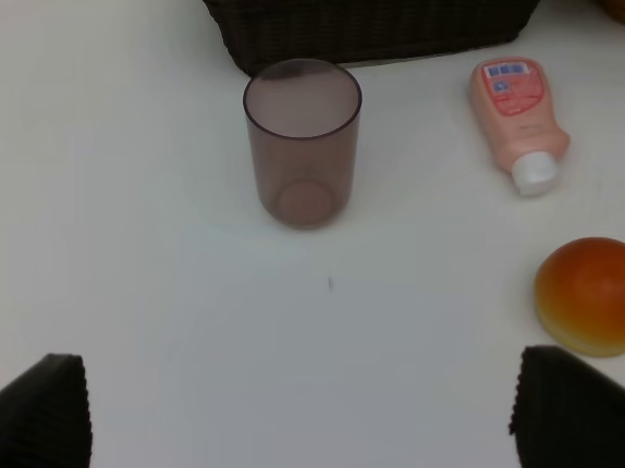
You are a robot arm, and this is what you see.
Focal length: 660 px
Q1. What tool-frame translation puts the tip on the dark basket located at column 338, row 4? Answer in a sentence.
A1. For the jaws to reach the dark basket located at column 338, row 4, they need to travel 3.8 centimeters to the right, 2.6 centimeters up and 38.6 centimeters forward.

Q2. From the fingertips, how far forward (along the gripper axis) is the mauve cup located at column 302, row 103? Answer in a sentence.
A2. The remaining forward travel before the fingers are even with the mauve cup located at column 302, row 103 is 30.1 centimeters.

Q3. The mauve cup located at column 302, row 103 left of the gripper?
A3. no

